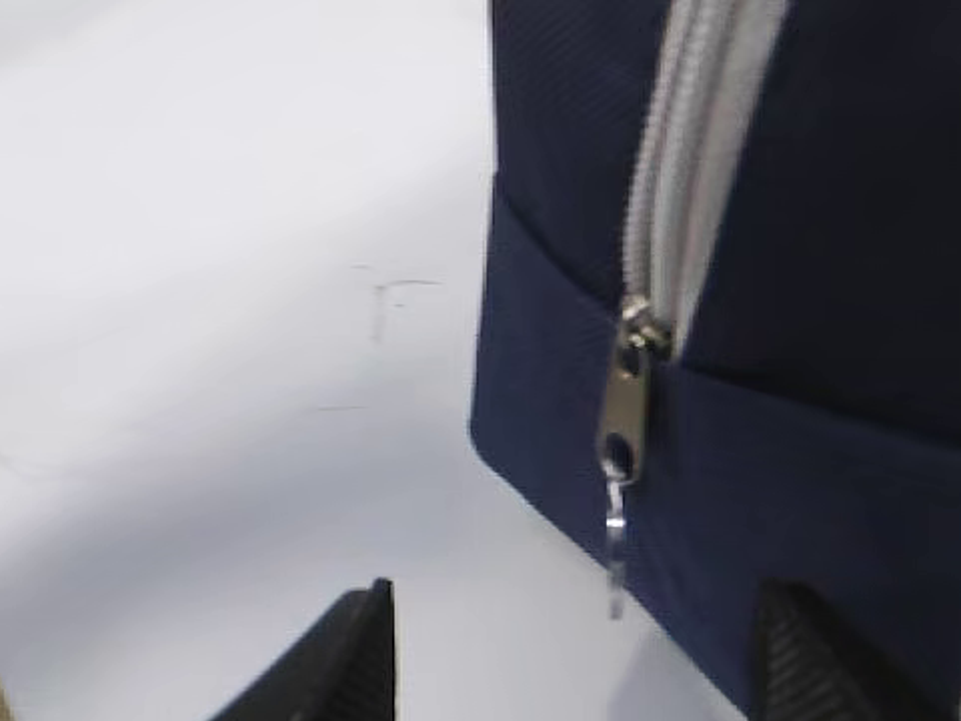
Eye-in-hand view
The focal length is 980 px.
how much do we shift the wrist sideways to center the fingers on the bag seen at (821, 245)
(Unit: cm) 3.1 centimetres right
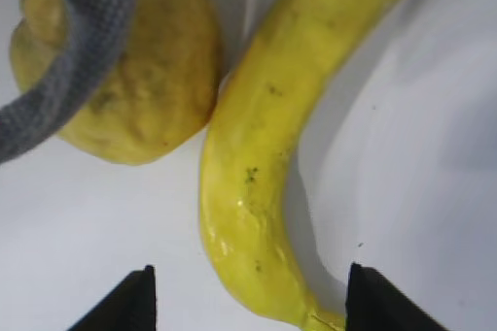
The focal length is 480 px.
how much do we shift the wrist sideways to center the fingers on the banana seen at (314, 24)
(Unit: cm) 2.2 centimetres right
